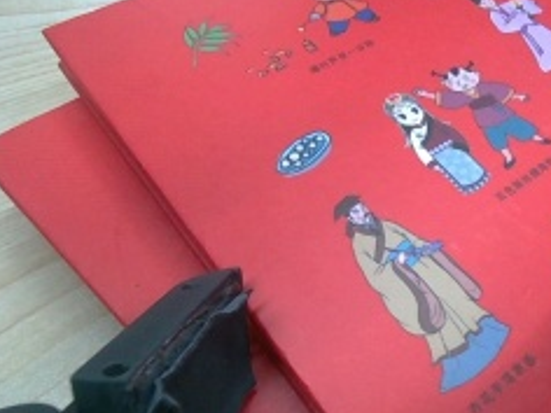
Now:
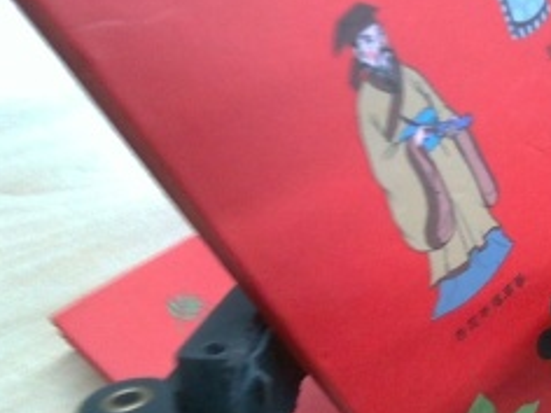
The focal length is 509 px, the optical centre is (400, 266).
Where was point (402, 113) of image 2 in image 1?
moved
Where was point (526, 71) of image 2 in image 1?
moved
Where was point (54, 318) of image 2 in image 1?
out of view
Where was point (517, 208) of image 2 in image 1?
moved
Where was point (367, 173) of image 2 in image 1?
moved
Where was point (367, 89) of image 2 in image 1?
moved
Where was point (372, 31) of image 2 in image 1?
moved
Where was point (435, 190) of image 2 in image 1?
moved
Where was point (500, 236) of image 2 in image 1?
moved
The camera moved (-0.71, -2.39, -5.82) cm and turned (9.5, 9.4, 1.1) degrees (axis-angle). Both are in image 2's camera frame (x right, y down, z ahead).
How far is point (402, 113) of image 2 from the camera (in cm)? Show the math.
In image 1: it moved, so can't triangulate
Estimated depth ≈ 7.0 cm
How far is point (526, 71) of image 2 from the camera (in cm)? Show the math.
In image 1: it moved, so can't triangulate
Estimated depth ≈ 8.1 cm
